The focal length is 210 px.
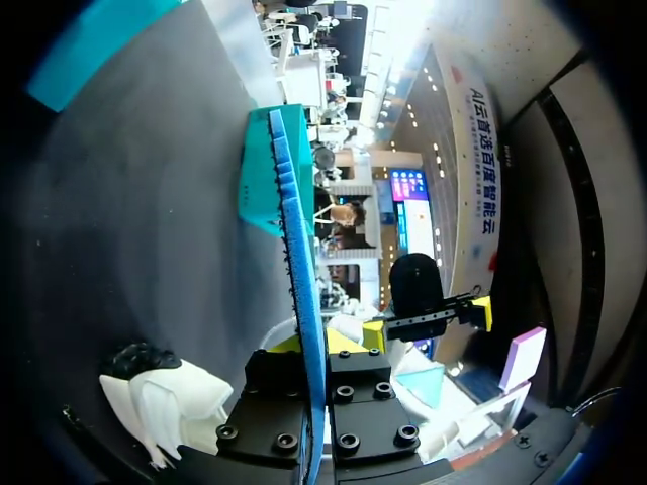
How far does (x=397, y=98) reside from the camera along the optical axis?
18.194ft

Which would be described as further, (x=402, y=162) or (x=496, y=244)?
(x=402, y=162)

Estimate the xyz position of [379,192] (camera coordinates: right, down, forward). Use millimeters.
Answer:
(1827, -1742, 6437)

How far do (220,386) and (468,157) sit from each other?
6.35 m

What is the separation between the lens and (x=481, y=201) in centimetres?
446.4

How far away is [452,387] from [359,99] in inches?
306.70

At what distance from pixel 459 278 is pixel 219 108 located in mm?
5939

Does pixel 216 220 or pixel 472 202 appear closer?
pixel 216 220

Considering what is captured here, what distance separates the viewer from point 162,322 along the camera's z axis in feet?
0.64

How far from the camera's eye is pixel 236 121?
393 millimetres

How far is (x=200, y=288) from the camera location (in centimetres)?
29.3

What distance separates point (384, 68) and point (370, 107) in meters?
1.50

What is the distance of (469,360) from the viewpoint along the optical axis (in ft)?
13.00

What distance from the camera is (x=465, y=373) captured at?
351.4 cm

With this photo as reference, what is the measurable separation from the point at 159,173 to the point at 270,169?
0.27m

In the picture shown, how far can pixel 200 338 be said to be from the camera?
27.2 cm

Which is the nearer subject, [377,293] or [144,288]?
[144,288]

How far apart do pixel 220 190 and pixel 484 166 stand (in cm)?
651.6

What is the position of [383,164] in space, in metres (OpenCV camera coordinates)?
(1.952, -2.632, 6.195)

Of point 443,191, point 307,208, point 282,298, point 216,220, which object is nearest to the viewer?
point 216,220

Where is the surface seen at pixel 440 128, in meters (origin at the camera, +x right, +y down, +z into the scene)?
(3.676, -3.688, 5.145)

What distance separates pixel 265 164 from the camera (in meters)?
0.44

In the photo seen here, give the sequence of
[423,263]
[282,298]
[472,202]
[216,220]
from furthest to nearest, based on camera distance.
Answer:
[472,202] → [282,298] → [216,220] → [423,263]
